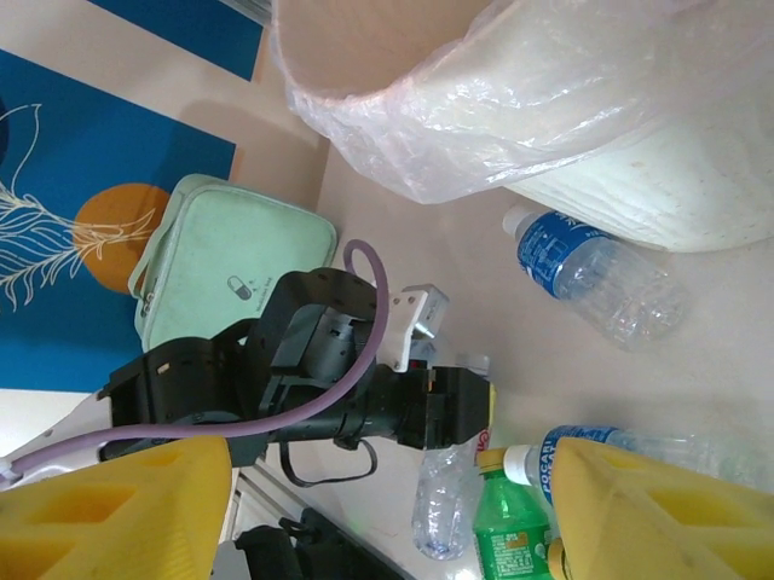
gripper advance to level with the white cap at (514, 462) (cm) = 20.4
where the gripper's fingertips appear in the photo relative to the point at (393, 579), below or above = above
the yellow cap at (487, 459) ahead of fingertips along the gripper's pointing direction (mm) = 221
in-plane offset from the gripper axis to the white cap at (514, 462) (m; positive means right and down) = 0.099, 0.217
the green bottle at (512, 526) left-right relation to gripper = right
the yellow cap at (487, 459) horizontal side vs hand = right
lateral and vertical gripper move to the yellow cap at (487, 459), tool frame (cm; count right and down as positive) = 8.2, 23.2
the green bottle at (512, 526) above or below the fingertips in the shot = below
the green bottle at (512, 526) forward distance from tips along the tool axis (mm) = 171
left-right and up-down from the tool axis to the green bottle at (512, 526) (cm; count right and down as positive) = 9.3, 24.9
